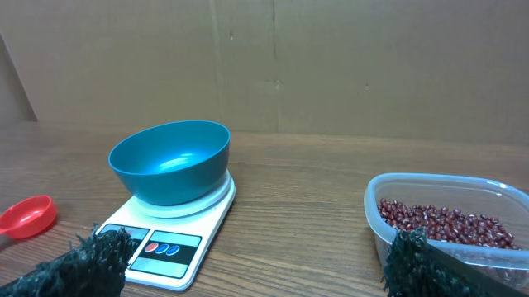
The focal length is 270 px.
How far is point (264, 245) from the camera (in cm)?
33.4
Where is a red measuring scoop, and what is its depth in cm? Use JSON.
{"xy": [26, 219], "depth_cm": 38.8}
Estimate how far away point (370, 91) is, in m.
0.555
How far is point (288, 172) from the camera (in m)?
0.486
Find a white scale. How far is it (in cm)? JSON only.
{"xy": [175, 229], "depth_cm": 33.7}
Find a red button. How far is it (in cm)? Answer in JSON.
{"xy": [153, 246], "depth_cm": 31.8}
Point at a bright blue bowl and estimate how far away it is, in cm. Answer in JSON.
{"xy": [168, 161], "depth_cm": 45.0}
